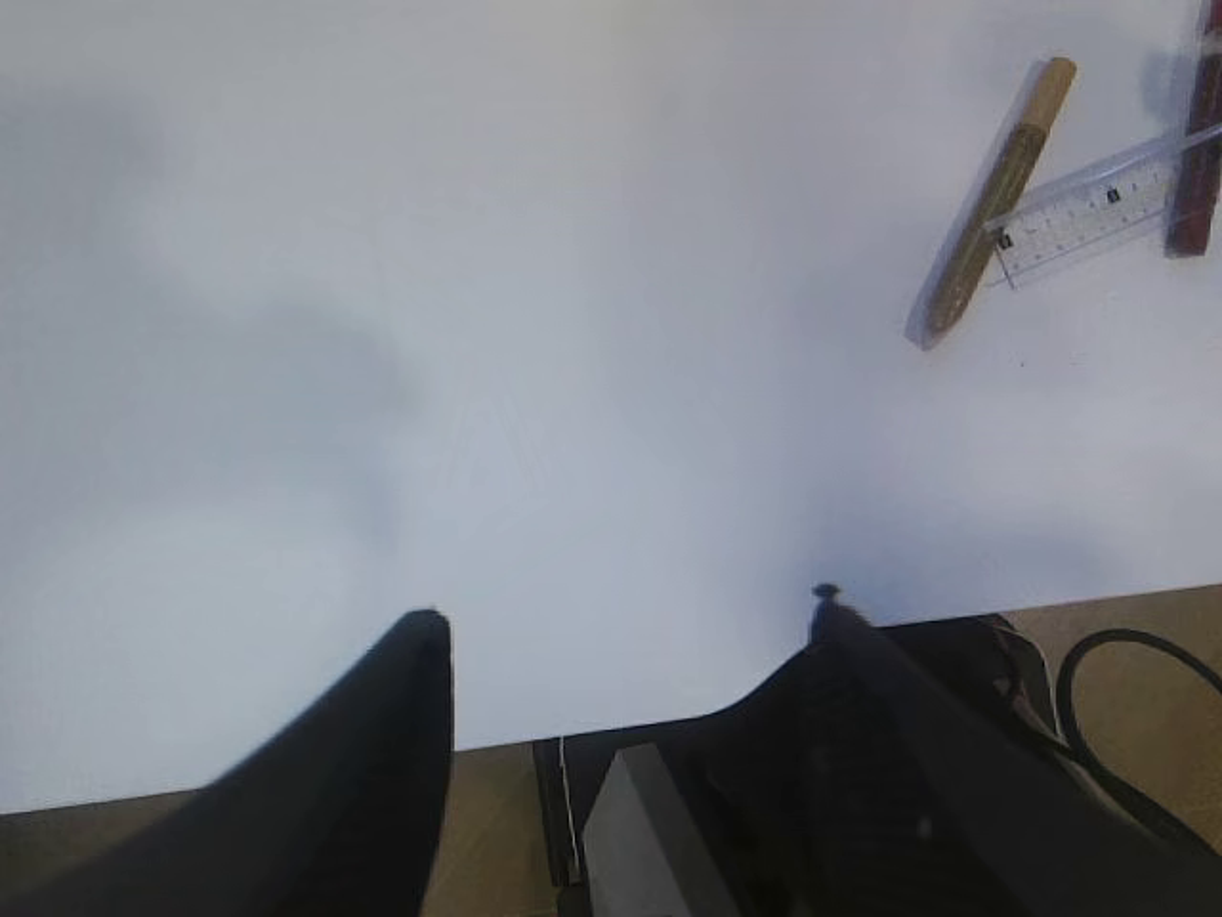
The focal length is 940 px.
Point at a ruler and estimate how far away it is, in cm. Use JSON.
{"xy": [1114, 201], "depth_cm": 39.1}
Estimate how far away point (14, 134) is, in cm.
34.7
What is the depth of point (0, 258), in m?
0.345
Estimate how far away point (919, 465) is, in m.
0.377
